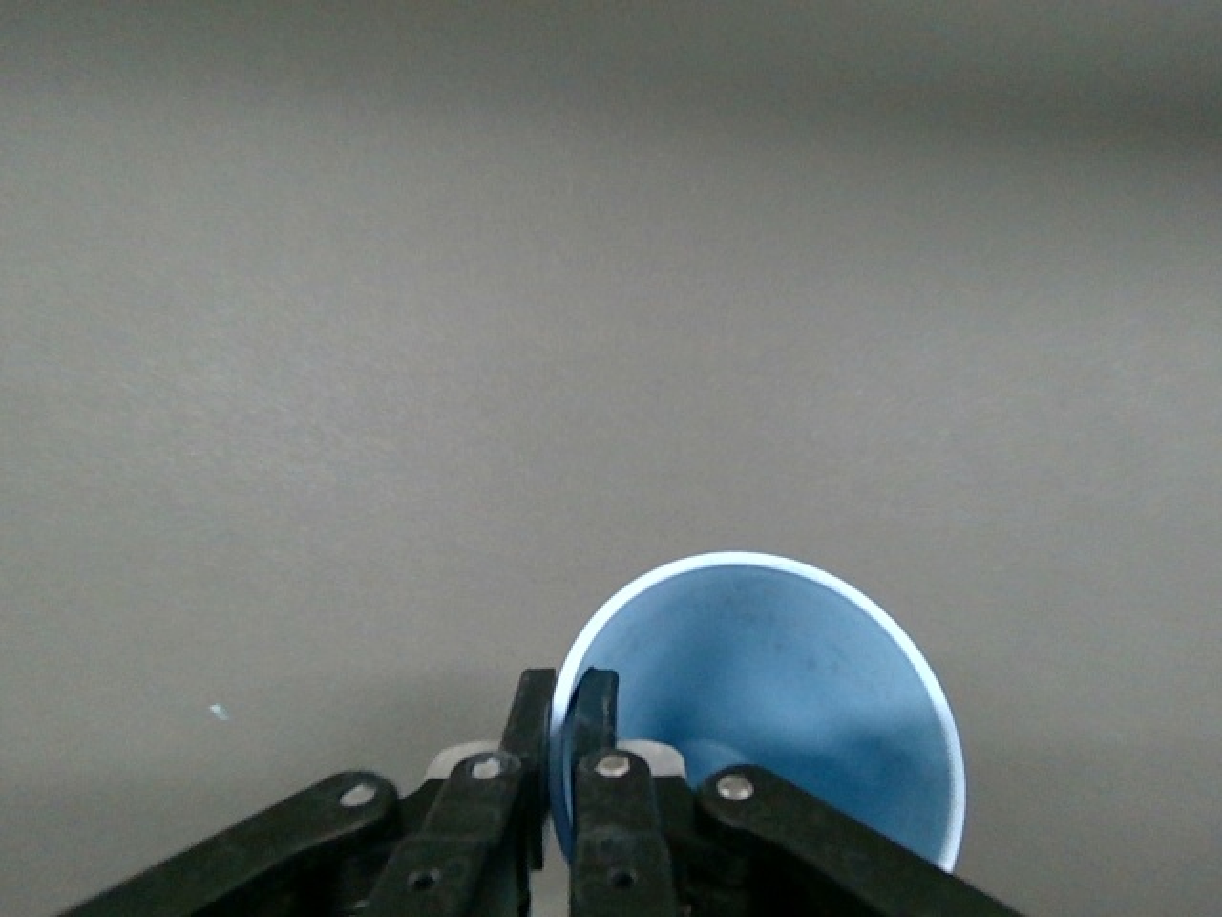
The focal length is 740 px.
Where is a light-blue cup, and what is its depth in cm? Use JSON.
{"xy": [749, 658], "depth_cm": 19.1}
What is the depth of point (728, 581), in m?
0.18
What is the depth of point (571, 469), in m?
0.32
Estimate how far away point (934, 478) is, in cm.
33.0
